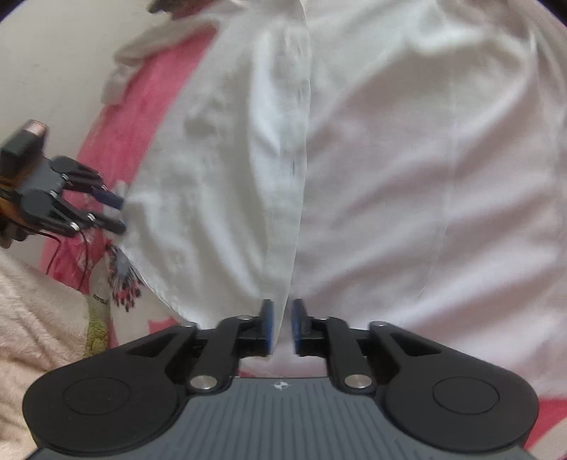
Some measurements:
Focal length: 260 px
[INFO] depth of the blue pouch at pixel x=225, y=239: no blue pouch visible
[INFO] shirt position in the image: x=408, y=177
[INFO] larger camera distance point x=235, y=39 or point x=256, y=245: point x=235, y=39
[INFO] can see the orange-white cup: 0
